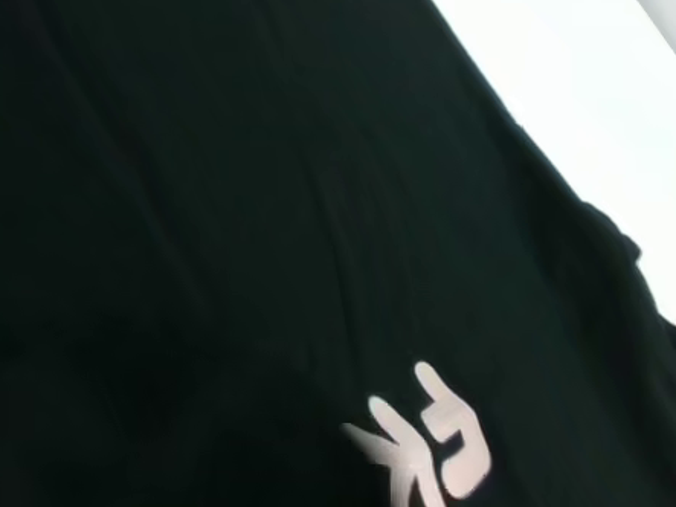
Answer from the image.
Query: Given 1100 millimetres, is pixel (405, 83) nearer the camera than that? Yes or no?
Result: yes
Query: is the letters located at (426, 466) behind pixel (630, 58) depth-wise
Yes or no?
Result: no
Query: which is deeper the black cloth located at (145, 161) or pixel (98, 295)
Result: the black cloth located at (145, 161)
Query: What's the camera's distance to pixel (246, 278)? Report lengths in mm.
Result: 318 millimetres
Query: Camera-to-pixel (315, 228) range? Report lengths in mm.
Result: 357 millimetres
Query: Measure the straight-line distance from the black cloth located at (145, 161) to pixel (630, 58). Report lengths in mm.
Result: 524 millimetres
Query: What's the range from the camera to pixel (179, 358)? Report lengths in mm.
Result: 281 millimetres
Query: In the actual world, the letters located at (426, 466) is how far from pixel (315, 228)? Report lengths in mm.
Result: 97 millimetres
